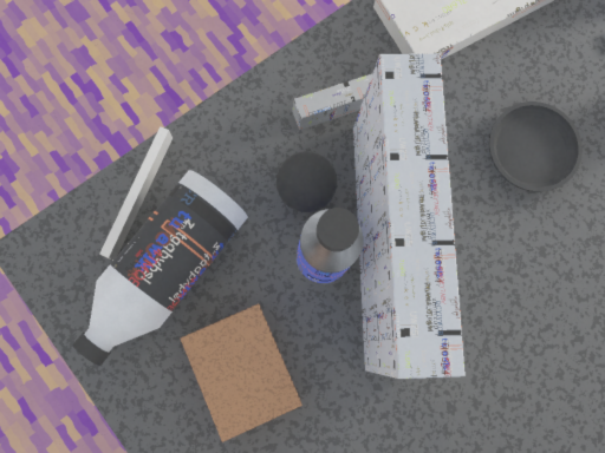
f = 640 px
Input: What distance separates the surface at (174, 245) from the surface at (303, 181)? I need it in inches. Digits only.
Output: 5
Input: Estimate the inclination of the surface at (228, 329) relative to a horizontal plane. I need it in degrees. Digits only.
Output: 0
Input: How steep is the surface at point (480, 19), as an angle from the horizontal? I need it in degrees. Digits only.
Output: 0
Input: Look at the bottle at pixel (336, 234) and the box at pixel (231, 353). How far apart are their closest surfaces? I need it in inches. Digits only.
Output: 2
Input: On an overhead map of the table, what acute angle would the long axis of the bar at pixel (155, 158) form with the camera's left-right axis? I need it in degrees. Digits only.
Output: 68
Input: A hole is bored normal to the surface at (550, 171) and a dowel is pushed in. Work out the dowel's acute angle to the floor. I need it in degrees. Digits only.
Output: 88
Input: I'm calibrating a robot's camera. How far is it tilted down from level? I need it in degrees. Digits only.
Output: 79
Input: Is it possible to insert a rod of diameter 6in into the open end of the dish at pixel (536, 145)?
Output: nope
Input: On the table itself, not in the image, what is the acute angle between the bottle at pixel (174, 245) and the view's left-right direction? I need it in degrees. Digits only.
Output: 53
